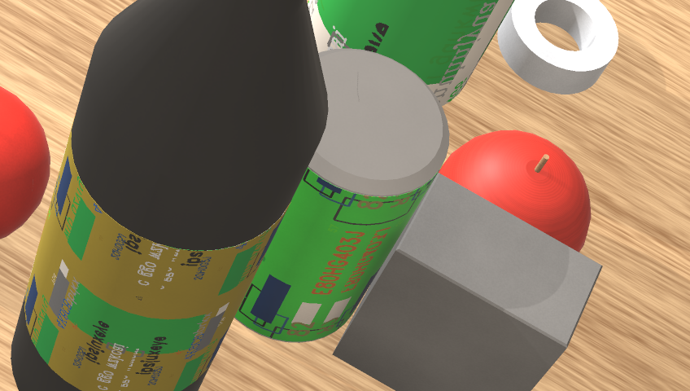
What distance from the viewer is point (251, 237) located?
1.788 ft

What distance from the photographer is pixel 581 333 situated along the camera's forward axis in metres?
0.752

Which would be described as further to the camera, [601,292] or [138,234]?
[601,292]

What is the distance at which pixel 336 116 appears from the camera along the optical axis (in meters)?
0.620

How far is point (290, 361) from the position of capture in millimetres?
702

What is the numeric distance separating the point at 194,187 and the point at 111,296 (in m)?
0.076

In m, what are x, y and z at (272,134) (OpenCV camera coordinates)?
(-0.021, -0.018, 0.506)

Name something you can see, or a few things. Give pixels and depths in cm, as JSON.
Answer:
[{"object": "box", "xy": [468, 300], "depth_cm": 64.3}]

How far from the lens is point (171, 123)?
498 millimetres

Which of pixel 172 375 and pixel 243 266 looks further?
pixel 172 375

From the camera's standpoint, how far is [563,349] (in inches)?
25.20

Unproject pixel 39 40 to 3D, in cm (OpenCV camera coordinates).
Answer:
(-13.5, -6.9, 75.3)

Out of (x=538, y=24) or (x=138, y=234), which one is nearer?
(x=138, y=234)

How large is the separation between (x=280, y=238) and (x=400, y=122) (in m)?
0.065

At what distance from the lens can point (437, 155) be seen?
62.5 cm

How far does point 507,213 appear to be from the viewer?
664 millimetres

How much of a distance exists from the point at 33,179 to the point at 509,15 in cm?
27.0

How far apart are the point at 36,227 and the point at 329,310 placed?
0.127m
